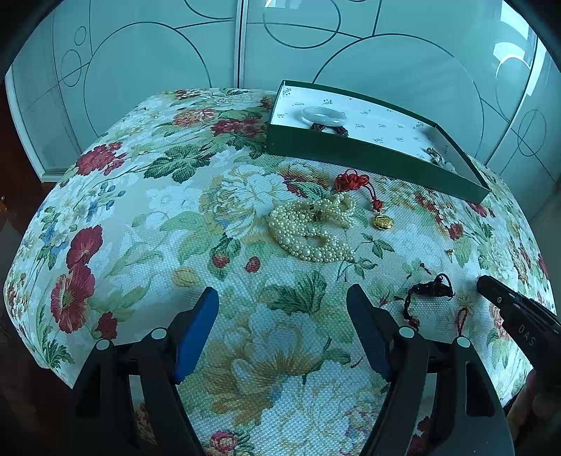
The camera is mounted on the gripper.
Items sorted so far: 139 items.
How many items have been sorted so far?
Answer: A total of 139 items have been sorted so far.
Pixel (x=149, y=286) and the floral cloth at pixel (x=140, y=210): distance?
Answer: 7.5 centimetres
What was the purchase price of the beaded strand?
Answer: The price of the beaded strand cannot be determined from the photo.
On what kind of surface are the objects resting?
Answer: A floral-patterned cloth
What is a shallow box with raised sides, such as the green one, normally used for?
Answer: It is normally used for holding and organizing items.
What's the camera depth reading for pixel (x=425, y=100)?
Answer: 33.5 centimetres
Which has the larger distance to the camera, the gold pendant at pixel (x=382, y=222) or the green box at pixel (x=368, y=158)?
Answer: the green box
